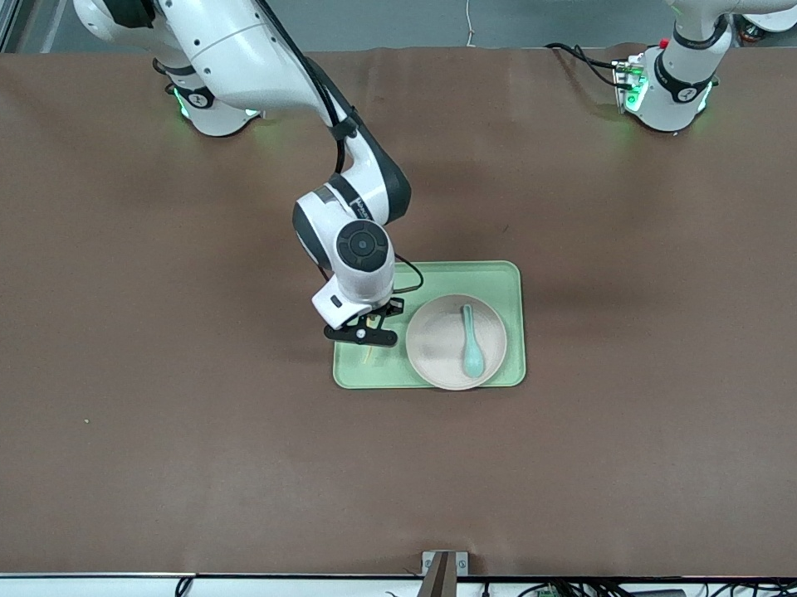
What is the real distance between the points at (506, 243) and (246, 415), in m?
0.642
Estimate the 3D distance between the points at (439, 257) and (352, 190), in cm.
42.6
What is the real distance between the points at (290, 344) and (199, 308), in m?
0.216
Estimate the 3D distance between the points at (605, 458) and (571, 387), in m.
0.145
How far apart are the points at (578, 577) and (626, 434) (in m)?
0.269
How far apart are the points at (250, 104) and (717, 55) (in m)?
0.912
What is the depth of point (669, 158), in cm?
125.7
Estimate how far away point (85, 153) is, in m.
1.291
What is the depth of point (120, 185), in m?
1.262
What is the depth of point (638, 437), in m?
1.039
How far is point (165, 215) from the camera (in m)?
1.230
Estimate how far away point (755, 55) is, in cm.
136.8
